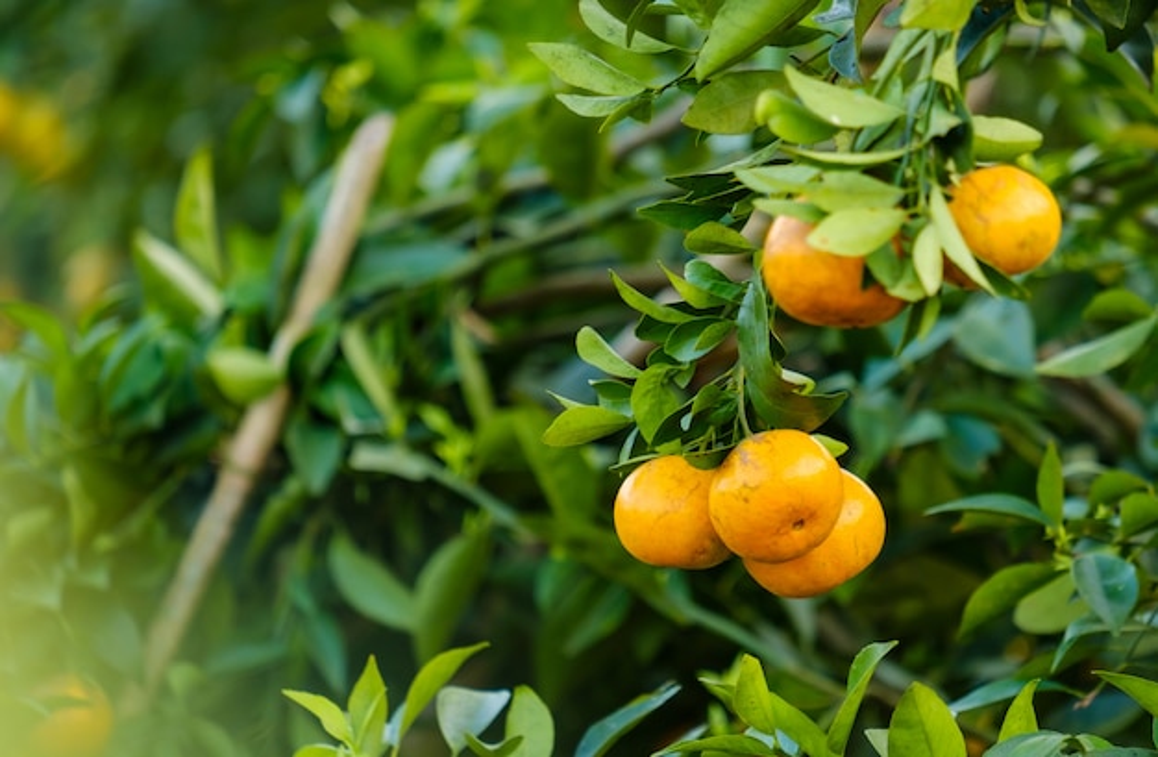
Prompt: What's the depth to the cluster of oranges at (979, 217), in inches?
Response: 33.6 in.

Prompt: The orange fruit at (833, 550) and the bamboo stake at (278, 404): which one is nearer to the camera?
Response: The orange fruit, I think.

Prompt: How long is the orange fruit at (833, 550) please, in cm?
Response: About 5.5 cm, I think.

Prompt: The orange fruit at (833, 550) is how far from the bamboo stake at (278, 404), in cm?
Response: Somewhere around 62.9 cm.

